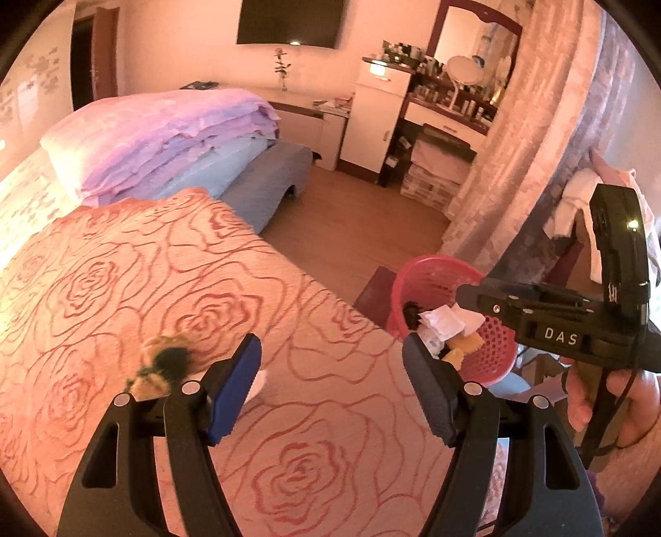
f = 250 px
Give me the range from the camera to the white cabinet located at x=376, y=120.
approximately 1.253 metres

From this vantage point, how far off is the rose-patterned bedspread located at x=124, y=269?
approximately 0.193 metres

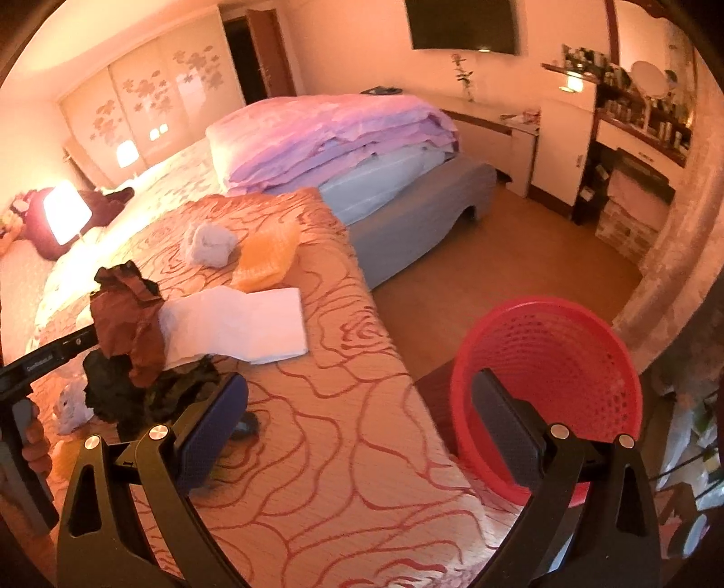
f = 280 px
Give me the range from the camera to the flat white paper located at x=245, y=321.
approximately 0.202 metres

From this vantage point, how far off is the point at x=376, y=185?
approximately 0.858 metres

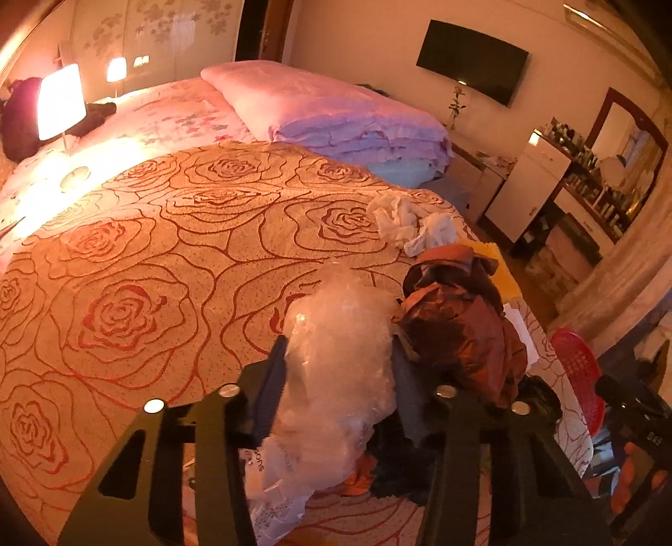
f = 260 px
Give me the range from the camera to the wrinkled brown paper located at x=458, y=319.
approximately 0.101 metres

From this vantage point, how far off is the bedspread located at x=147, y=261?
approximately 0.170 metres

